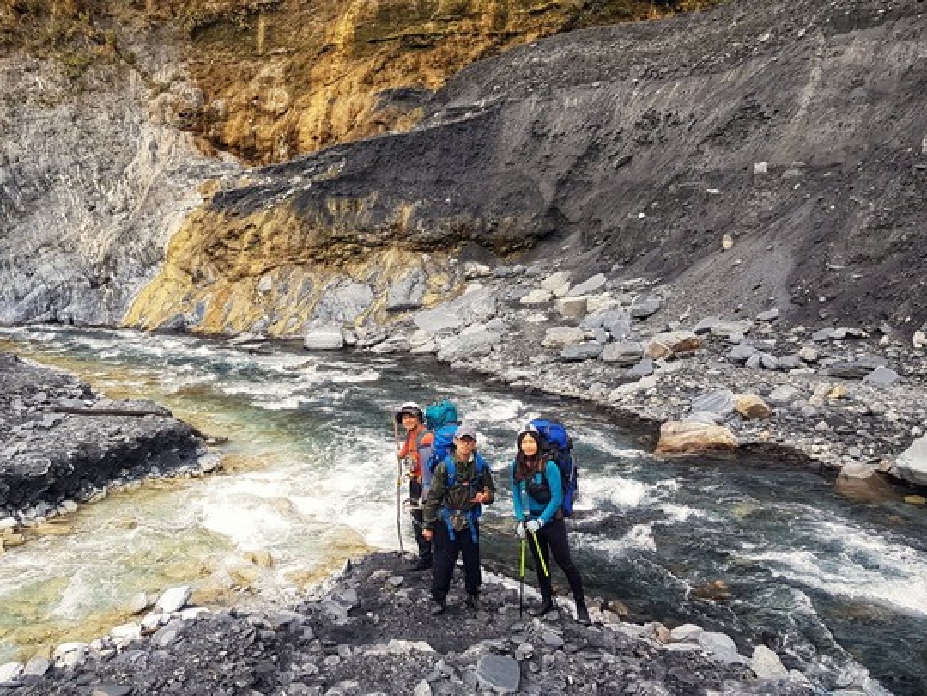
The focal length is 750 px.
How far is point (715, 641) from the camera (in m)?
6.781
